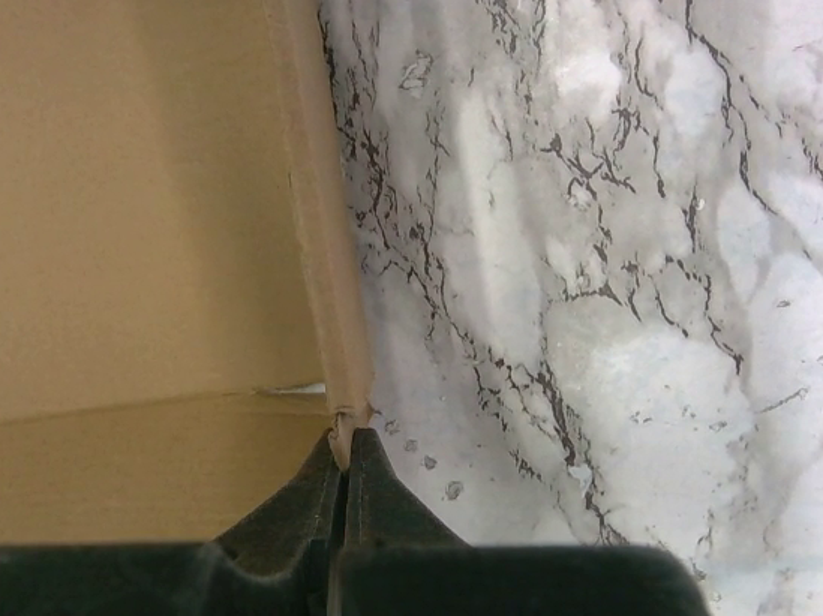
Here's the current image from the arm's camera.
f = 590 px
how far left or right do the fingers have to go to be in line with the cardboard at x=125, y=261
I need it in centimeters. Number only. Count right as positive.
-7.2
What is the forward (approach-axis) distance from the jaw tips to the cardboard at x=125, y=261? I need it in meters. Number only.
0.060
